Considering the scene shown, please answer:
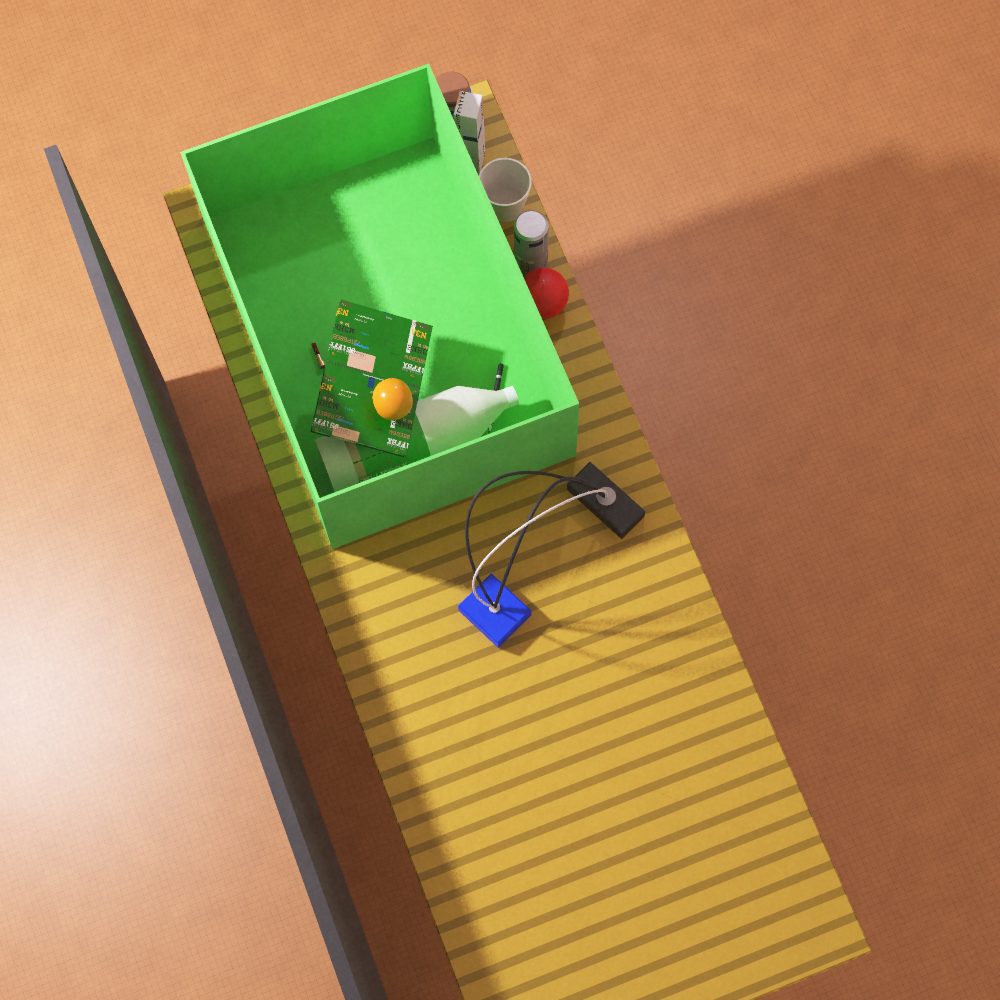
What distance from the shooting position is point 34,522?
3.849 metres

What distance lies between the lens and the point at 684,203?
404.3cm

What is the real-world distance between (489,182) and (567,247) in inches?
31.92

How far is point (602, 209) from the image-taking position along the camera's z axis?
404.1 centimetres

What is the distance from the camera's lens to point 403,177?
10.713 feet

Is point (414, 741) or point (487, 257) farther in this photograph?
point (487, 257)

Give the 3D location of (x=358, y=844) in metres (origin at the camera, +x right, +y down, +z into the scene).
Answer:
(-0.255, 0.620, 3.642)

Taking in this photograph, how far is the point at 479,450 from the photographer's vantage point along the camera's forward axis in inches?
114.98

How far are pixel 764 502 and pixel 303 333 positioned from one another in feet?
3.532

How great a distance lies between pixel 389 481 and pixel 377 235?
1.714 ft

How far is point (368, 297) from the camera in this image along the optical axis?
3.198 meters

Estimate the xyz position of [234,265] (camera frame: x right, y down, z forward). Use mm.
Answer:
(-422, -373, 3220)

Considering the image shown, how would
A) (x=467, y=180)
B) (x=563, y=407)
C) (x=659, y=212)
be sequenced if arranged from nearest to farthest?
(x=563, y=407) < (x=467, y=180) < (x=659, y=212)

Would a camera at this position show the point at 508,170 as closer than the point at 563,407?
No

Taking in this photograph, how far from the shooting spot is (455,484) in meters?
3.015

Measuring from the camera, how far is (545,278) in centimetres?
312.8

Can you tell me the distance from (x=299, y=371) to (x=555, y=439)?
1.440 feet

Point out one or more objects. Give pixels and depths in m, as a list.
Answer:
- box (471, 125): 3.118 m
- bottle (427, 438): 3.037 m
